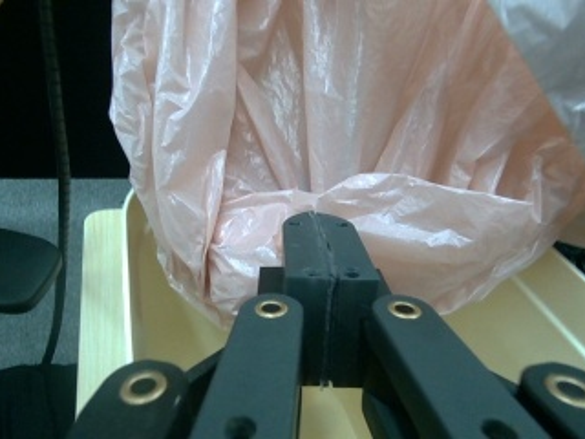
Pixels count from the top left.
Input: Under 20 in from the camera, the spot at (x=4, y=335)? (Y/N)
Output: N
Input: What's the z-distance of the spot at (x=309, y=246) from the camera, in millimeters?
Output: 96
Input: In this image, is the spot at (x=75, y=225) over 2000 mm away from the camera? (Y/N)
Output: N
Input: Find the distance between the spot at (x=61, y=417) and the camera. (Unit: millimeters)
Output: 416
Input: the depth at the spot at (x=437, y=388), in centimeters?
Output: 5
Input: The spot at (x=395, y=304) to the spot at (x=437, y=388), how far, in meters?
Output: 0.02
